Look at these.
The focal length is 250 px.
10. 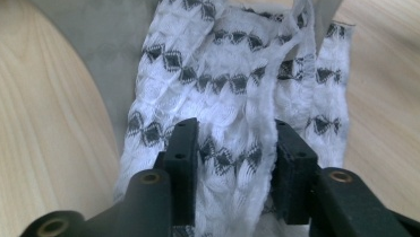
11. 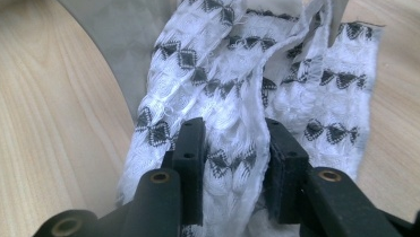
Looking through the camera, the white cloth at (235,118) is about 0.11 m away.
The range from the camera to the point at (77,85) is 0.16 m.
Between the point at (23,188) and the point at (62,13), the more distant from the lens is the point at (62,13).
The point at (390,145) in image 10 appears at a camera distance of 0.12 m.
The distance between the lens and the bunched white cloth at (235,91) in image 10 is 0.12 m.
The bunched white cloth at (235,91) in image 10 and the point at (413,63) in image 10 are 0.11 m apart.
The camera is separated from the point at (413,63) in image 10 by 0.15 m.
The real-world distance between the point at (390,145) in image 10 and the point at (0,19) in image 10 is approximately 0.27 m.
